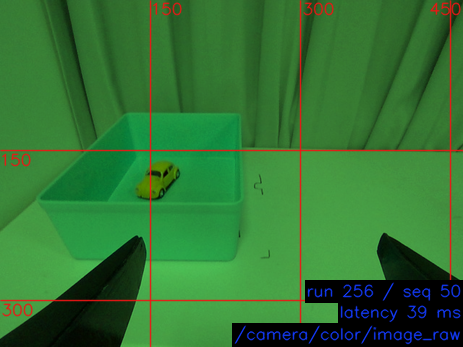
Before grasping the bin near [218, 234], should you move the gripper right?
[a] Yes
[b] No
b
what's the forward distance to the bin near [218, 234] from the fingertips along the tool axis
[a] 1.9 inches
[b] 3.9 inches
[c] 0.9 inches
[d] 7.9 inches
d
